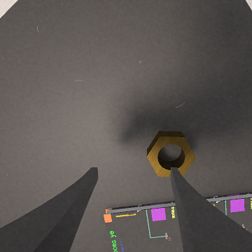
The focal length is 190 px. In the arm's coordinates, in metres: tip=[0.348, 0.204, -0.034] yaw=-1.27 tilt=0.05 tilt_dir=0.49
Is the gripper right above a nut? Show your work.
Nut: pixel (178, 162)
Going straight down, the gripper lands at: (137, 151)
Offset right in the image ≈ 0.040 m
Offset up in the image ≈ -0.007 m
Image right, in the arm's axes = (cos(yaw), sin(yaw)) = (cos(-1.27), sin(-1.27)) = (0.296, -0.955)
Image up, in the arm's axes = (-sin(yaw), cos(yaw)) = (0.955, 0.296)
Move = offset right × image right + offset up × image up = 0.040 × (0.296, -0.955) + (-0.007) × (0.955, 0.296) = (0.005, -0.040) m
New position = tip + move = (0.348, 0.204) + (0.005, -0.040) = (0.353, 0.164) m
Length of the move = √(0.005² + (-0.040)²) = 0.040 m
Lined up (within 0.02 m)? 0.040 ≥ 0.02, so no
